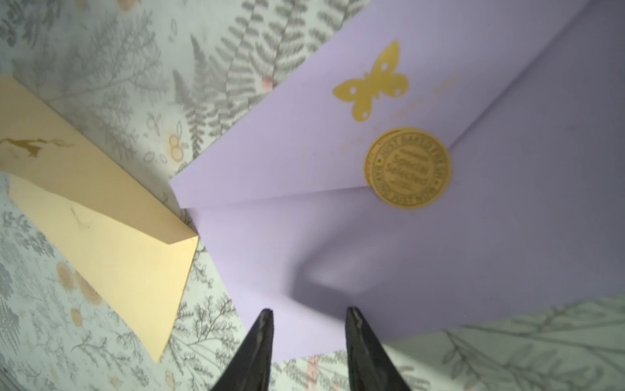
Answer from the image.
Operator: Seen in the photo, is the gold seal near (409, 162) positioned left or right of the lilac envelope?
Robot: left
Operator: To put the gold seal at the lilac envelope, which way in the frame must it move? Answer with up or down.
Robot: down
